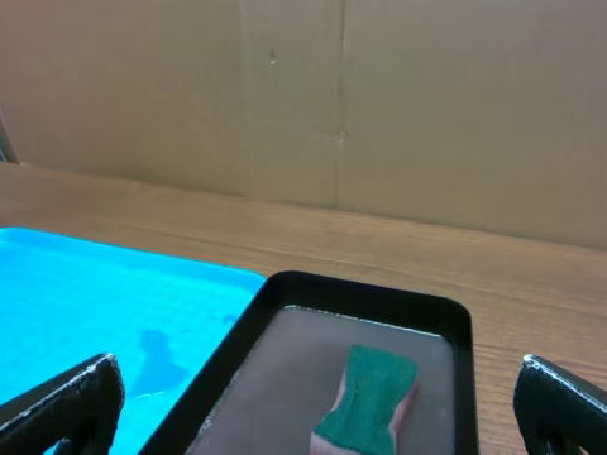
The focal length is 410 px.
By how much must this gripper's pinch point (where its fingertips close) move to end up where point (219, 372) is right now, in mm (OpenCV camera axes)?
(-66, 75, 218)

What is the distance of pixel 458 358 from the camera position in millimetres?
340

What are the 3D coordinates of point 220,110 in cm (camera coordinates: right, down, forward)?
(-13.0, -18.6, 65.4)

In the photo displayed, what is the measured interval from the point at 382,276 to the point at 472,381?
20.4 centimetres

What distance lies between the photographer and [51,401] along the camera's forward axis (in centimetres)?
7.2

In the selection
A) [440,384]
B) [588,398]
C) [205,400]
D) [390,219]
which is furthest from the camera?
[390,219]

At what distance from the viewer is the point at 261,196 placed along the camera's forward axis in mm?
703

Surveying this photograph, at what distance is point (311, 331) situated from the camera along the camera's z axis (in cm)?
38.5

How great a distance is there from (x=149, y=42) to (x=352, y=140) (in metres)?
0.36

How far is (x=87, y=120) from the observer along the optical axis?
2.578 ft

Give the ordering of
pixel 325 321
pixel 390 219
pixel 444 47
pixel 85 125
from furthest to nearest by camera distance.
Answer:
pixel 85 125 → pixel 390 219 → pixel 444 47 → pixel 325 321

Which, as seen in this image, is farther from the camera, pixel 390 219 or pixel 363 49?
pixel 390 219

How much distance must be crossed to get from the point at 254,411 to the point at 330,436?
0.238ft

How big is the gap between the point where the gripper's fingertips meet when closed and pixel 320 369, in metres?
0.26

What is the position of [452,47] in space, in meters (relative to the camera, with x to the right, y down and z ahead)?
(0.185, -0.224, 0.501)

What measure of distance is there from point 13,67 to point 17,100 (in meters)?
0.07

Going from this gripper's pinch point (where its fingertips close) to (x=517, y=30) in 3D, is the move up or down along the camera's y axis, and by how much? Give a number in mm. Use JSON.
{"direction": "up", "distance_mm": 266}

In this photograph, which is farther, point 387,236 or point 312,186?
point 312,186

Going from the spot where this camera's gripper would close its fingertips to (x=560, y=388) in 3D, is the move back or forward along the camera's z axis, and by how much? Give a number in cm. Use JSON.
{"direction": "back", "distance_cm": 1.8}

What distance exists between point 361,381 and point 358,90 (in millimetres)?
405

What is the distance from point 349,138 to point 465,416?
419mm

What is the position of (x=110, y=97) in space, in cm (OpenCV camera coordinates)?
(-34.2, -23.0, 73.5)

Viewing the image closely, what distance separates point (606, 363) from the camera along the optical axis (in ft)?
1.16

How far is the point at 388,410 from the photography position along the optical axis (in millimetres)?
275

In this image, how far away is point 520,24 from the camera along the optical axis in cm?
46.7

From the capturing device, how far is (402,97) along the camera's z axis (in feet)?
1.80

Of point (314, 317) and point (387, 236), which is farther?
point (387, 236)
